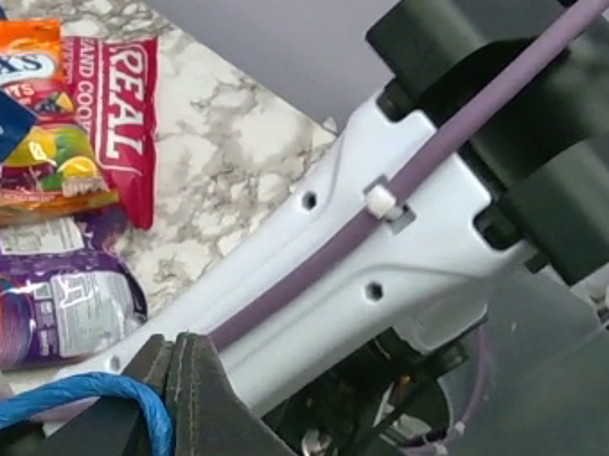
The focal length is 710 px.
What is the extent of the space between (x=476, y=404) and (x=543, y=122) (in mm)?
468

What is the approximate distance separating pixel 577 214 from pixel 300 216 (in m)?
0.08

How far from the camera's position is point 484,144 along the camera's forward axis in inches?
8.30

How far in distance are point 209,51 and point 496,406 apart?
0.46 metres

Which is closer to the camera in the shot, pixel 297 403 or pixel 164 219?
pixel 297 403

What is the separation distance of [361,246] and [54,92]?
0.38 metres

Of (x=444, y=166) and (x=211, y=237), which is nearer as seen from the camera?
(x=444, y=166)

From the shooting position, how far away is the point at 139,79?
0.60 metres

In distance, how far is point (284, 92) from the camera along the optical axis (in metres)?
0.81

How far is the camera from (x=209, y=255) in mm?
600

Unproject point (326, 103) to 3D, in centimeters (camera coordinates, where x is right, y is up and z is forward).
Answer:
(2.2, 13.8, 80.1)

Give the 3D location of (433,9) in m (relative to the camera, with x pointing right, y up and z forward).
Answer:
(0.035, 0.060, 0.203)

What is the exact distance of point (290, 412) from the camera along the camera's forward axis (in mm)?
541

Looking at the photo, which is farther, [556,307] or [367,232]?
[556,307]

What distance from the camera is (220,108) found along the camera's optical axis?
71.2 centimetres

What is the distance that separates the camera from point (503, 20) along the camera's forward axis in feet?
0.69

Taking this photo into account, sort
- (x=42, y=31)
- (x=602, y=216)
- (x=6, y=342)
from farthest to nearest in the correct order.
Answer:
(x=42, y=31) > (x=6, y=342) > (x=602, y=216)

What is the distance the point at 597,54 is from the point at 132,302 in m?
0.36

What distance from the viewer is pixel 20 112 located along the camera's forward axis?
16.99 inches

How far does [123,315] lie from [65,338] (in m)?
0.04

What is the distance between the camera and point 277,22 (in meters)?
0.76

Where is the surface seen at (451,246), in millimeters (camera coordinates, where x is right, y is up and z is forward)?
(40, -5, 200)

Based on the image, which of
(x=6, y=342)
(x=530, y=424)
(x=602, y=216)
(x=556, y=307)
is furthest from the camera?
(x=556, y=307)
